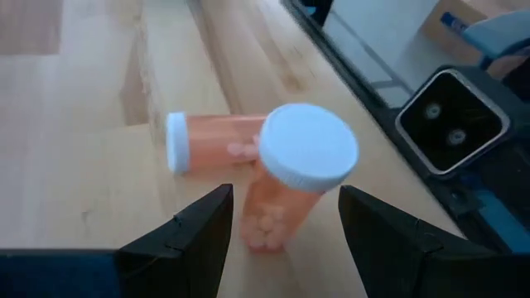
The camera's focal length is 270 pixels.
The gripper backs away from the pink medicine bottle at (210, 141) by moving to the right.
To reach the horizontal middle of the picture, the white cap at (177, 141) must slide right.
